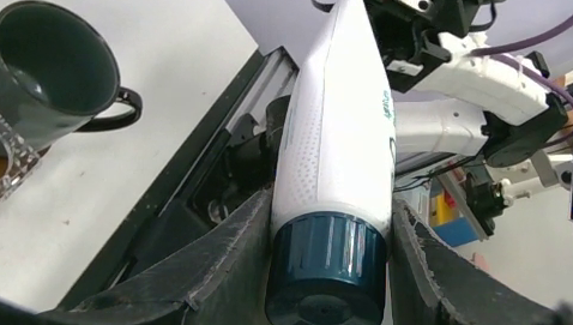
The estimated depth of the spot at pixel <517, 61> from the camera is 0.54 meters.
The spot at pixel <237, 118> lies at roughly 0.73 meters from the camera.
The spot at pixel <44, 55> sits 0.43 meters from the camera.
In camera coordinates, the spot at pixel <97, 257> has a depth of 0.48 meters.
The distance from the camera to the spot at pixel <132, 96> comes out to 0.43 meters.
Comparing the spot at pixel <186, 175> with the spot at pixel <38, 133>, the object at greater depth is the spot at pixel <186, 175>.
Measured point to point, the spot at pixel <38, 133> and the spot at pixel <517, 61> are 0.46 meters apart.
